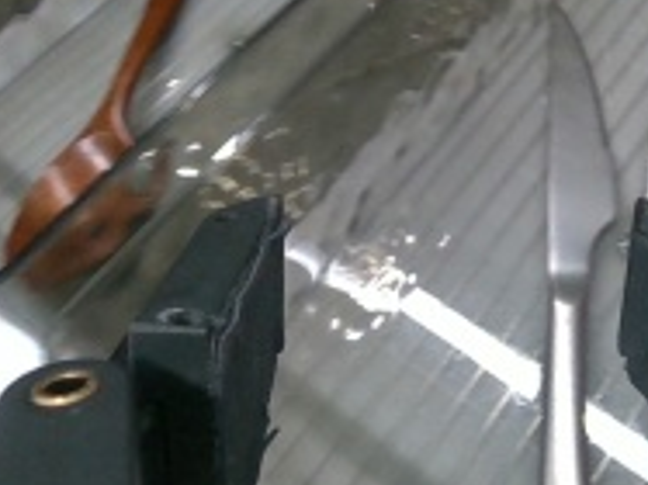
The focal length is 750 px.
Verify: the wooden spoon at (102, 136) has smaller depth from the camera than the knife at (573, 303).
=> No
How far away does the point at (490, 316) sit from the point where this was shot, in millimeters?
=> 222mm
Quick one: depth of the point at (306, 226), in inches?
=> 9.3in
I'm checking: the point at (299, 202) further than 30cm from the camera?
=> No
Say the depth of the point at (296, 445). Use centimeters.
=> 21.8cm
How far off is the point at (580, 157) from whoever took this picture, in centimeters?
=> 24.0cm
